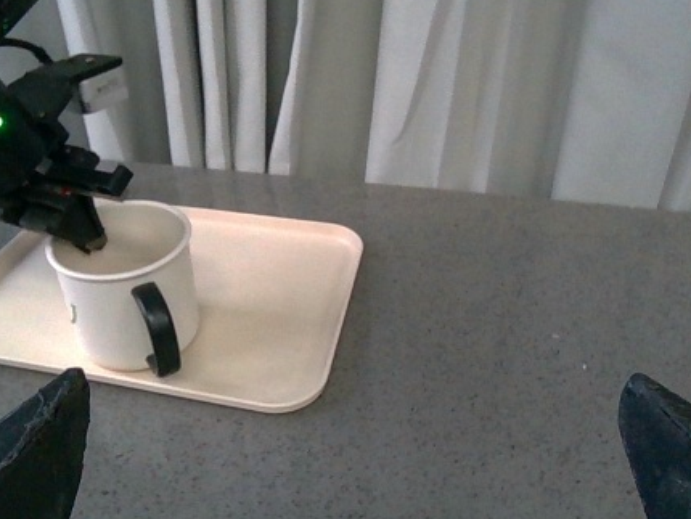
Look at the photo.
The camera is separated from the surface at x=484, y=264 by 57.4 centimetres.
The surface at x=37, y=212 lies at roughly 38.5 centimetres from the camera.
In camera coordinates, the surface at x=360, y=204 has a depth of 66.3 centimetres.
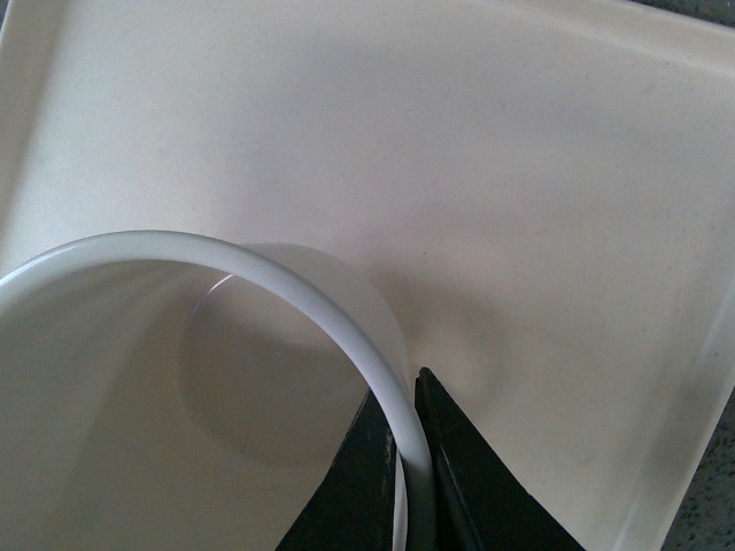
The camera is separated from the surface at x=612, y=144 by 16.6 centimetres.
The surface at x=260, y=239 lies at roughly 18.1 centimetres from the camera.
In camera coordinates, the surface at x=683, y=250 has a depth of 16.3 centimetres.
